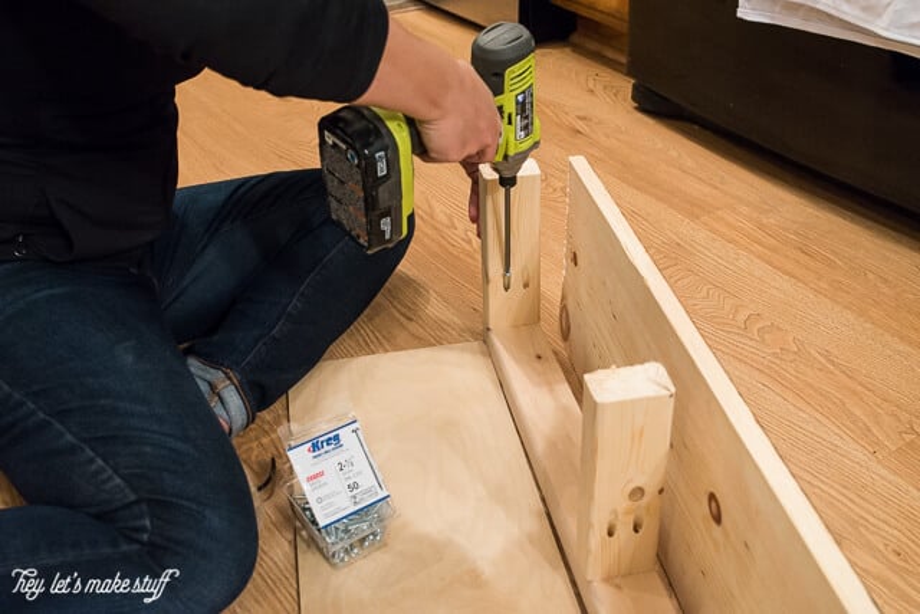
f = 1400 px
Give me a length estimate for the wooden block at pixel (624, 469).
~18 cm
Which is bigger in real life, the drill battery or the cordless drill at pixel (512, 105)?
the cordless drill
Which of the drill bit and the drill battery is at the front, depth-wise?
the drill battery
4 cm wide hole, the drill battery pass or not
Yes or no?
no
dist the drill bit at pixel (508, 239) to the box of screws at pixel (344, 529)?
~38 cm
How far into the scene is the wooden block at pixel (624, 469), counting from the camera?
~123 cm
